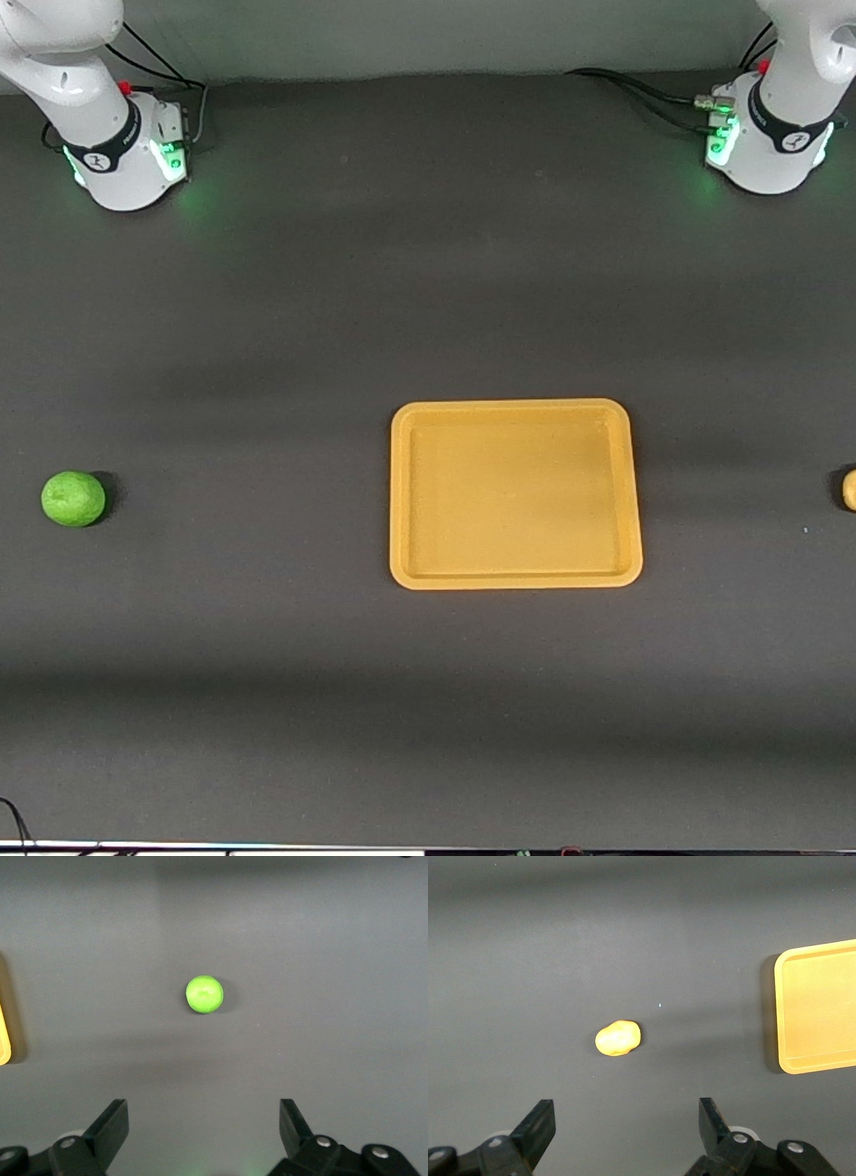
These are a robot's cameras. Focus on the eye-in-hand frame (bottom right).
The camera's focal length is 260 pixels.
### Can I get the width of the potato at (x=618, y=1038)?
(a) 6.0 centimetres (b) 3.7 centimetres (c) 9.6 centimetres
(c)

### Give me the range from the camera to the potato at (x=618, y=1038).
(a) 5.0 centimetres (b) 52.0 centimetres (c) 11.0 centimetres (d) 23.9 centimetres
(b)

